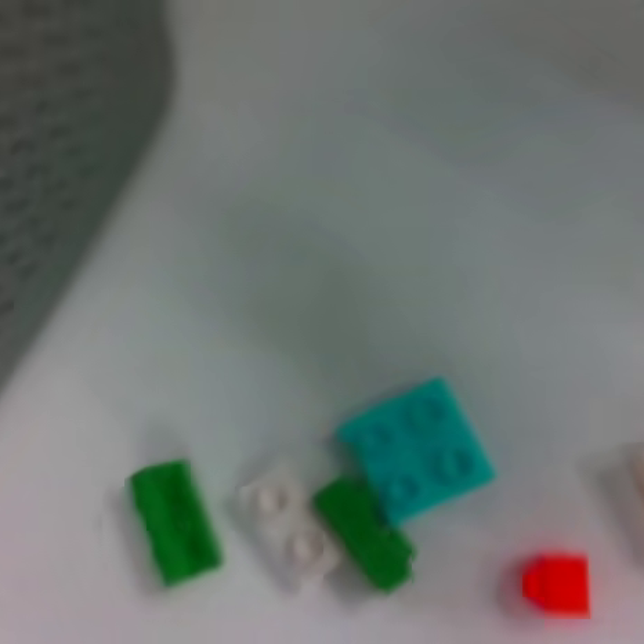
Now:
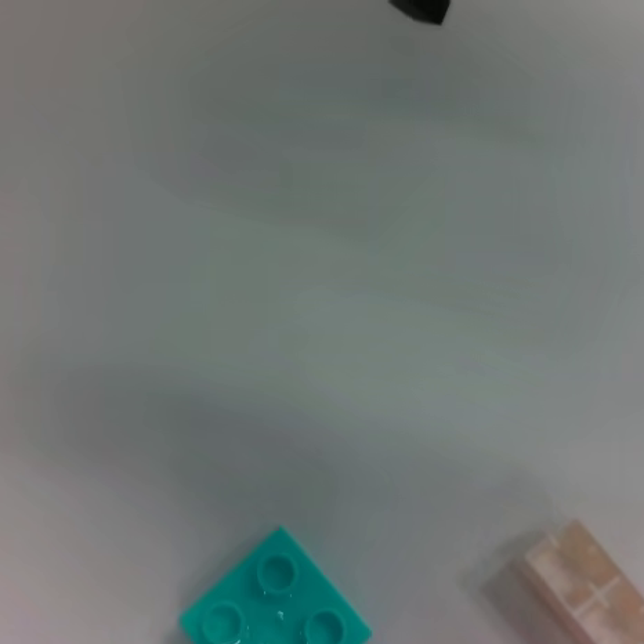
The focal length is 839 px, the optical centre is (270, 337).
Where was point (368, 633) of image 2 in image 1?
[492, 476]
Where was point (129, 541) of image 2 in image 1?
[310, 355]
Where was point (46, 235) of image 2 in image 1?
[297, 89]
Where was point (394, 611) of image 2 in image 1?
[514, 470]
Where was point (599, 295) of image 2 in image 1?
out of view
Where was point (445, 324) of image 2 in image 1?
[625, 250]
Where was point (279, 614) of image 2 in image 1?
[423, 441]
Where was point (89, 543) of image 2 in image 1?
[278, 349]
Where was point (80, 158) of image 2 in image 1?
[342, 28]
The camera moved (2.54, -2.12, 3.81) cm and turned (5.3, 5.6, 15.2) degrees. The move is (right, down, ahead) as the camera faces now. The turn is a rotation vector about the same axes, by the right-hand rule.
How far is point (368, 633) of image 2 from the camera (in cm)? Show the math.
In image 1: (492, 476)
Lens distortion: small
Without the rotation = (492, 476) rotated by (-5.3, -5.6, -15.2) degrees = (448, 500)
Disparity in y = 500 - 633 = -133 px
Pixels from centre = 500 - 337 = 163 px
Depth = (focal length * move down - pixels from centre * move ahead) / disparity = (839 * (-2.12) - 163 * 3.81) / (-133) = (-1778.68 - 621.03) / (-133) = -2399.71 / (-133) = 18.0 cm
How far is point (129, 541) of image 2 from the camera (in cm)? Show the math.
In image 1: (310, 355)
Lens distortion: small
Without the rotation = (310, 355) rotated by (-5.3, -5.6, -15.2) degrees = (242, 432)
Disparity in x = 242 - 129 = 113 px
Pixels from centre = 242 - 270 = -28 px
Depth = (focal length * move right - pixels from centre * move ahead) / disparity = (839 * 2.54 - (-28) * 3.81) / 113 = (2131.06 - (-106.68)) / 113 = 2237.74 / 113 = 19.8 cm
